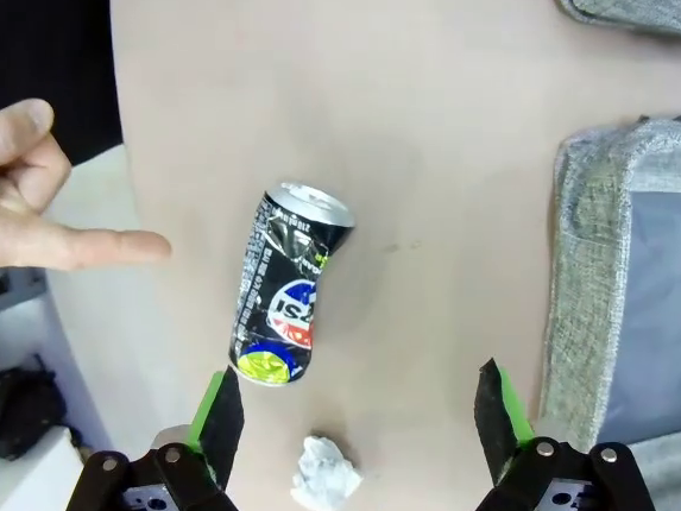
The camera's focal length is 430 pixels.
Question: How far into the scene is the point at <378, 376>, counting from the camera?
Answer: about 11.4 inches

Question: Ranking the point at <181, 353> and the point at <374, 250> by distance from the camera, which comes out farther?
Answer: the point at <181, 353>

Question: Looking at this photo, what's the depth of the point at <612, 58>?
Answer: about 8.1 inches

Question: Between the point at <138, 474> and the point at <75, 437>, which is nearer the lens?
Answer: the point at <138, 474>

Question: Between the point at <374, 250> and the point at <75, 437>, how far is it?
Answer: about 82.3 inches

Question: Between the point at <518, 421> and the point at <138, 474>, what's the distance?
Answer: about 3.9 inches

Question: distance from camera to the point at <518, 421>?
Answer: about 4.2 inches

